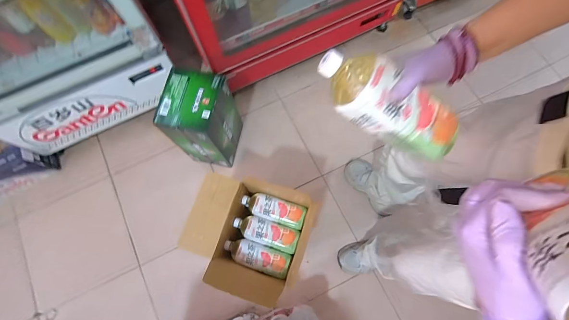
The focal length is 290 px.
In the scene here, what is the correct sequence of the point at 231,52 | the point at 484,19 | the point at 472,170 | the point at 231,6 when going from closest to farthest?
1. the point at 484,19
2. the point at 472,170
3. the point at 231,6
4. the point at 231,52

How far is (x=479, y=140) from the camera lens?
526 mm

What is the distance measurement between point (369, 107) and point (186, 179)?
1035 millimetres

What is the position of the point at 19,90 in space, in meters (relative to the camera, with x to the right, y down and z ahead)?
(-0.880, -0.232, 0.958)

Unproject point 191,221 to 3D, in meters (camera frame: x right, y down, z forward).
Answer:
(-0.268, 0.177, 0.826)

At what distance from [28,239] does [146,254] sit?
54.7 centimetres

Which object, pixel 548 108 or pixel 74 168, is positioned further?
pixel 74 168

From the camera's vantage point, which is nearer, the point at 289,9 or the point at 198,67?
the point at 289,9

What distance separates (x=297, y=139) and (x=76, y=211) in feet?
3.338

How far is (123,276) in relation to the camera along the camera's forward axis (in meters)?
1.135

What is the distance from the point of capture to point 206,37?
100.9 centimetres

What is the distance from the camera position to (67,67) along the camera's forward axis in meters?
0.993

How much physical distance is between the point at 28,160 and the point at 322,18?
1.321m

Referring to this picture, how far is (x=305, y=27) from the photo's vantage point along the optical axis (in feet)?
3.735

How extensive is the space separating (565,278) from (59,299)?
60.99 inches

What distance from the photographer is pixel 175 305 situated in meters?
1.099

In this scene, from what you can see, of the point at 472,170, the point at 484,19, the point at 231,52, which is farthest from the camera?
the point at 231,52

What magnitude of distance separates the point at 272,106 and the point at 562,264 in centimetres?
119.3

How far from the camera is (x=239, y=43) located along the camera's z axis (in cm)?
107.4

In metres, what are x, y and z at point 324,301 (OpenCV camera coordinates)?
(0.154, 0.542, 1.105)

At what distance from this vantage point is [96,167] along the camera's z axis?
4.234ft

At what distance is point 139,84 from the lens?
1.120 metres

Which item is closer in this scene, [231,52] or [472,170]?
[472,170]
